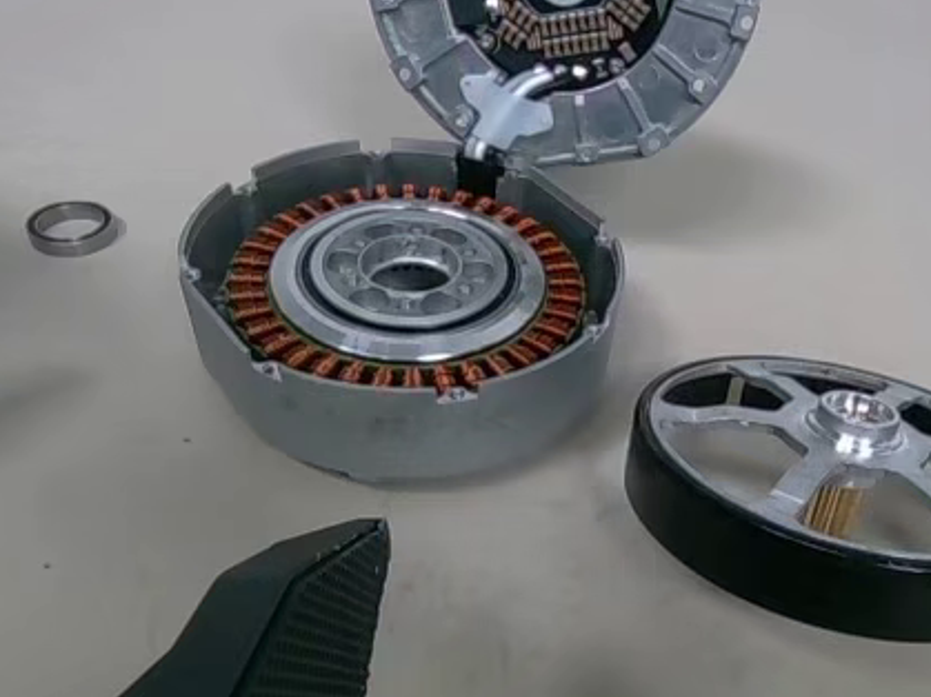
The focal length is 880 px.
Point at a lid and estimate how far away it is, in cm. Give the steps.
Location: (561, 41)
Endpoints: (385, 42), (745, 42)
Span in the image = 745 − 385 = 360 px
Real span ≈ 8.6 cm
Depth = focal length × real span ÷ span in the image = 880 × 8.6 ÷ 360 = 21.0 cm
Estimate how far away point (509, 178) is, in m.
0.213
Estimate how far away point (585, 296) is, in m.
0.204
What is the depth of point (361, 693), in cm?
9.5
